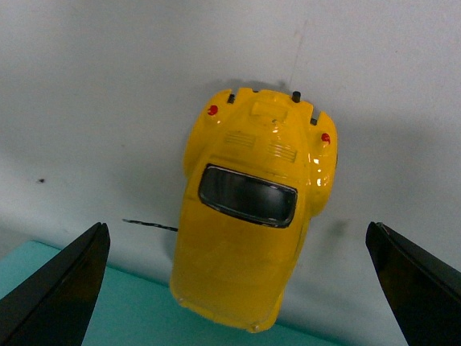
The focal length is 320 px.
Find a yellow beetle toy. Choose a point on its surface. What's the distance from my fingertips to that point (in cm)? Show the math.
Where the fingertips would meet: pixel (232, 225), depth ~ 10.2 cm
Yellow beetle toy: pixel (252, 226), depth ~ 8.7 cm
Forward = object depth - fingertip depth = 8.7 - 10.2 = -1.5 cm
Right of the fingertips ~ 0.4 cm
Down from the fingertips ~ -0.3 cm
Distance = sqrt(forward**2 + right**2 + down**2) = sqrt((-1.5)**2 + 0.4**2 + (-0.3)**2) = 1.6 cm
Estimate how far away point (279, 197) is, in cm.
8.5
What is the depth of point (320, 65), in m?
0.10
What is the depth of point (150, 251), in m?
0.17
